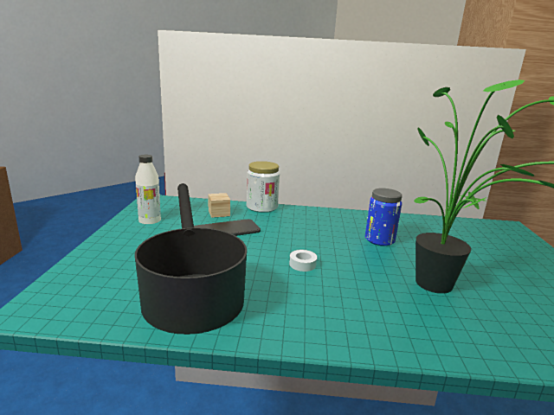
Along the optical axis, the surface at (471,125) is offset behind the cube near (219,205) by 23.0 cm.
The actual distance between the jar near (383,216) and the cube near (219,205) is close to 39.5 cm.
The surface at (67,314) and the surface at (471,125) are 117.2 cm apart.
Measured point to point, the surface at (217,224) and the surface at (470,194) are 54.0 cm apart.
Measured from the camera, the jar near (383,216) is 84.9 cm away.
